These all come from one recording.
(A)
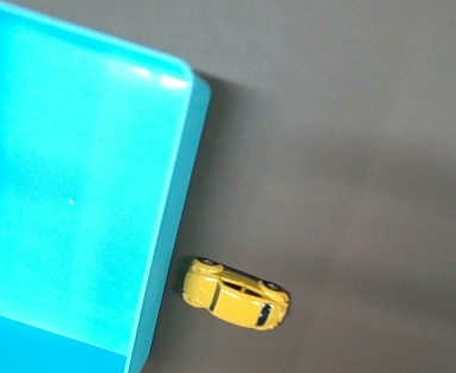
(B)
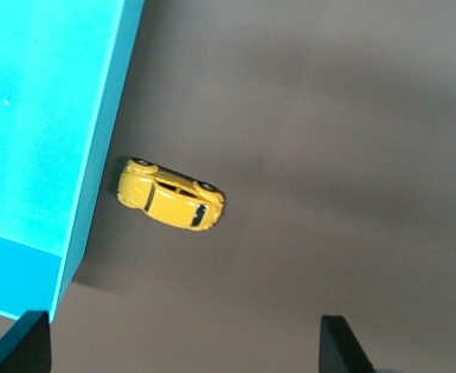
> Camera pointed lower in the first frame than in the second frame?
No.
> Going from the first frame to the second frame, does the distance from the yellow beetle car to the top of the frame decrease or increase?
Decrease.
